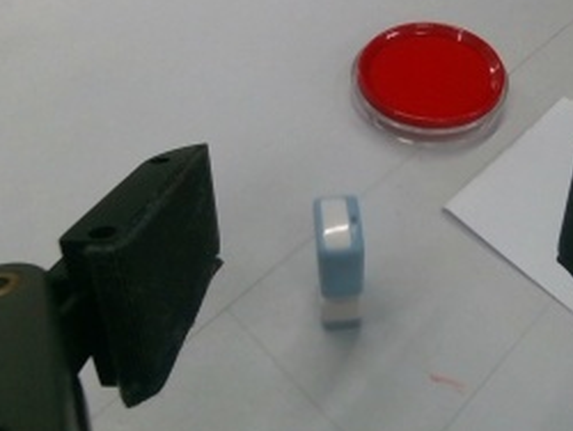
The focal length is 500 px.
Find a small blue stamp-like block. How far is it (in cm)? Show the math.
Location: (340, 260)
Edge pixels: (317, 263), (362, 260)
Size in pixels = √((362 - 317)² + (263 - 260)²) = 45 px
Actual size ≈ 1.4 cm
Depth = focal length × actual size / size in pixels = 500 × 1.4 / 45 = 15.6 cm
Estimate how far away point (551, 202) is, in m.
0.22
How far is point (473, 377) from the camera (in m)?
0.18
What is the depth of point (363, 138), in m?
0.25
